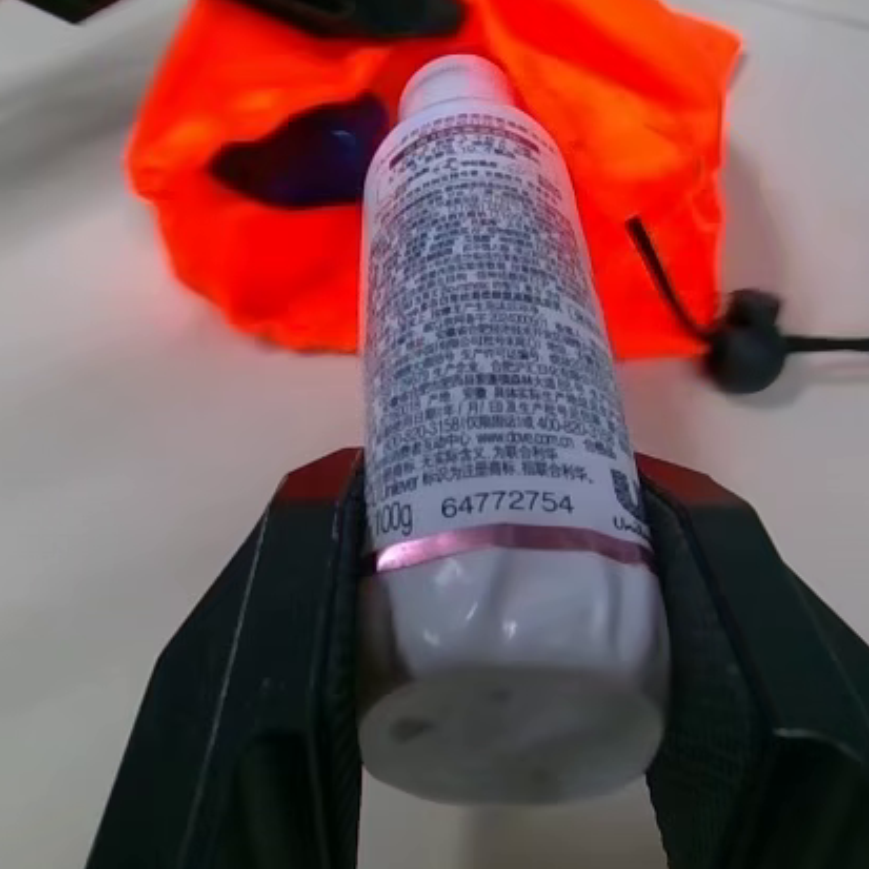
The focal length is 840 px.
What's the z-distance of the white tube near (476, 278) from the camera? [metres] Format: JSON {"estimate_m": 0.095}
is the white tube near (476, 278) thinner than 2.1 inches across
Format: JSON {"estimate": true}
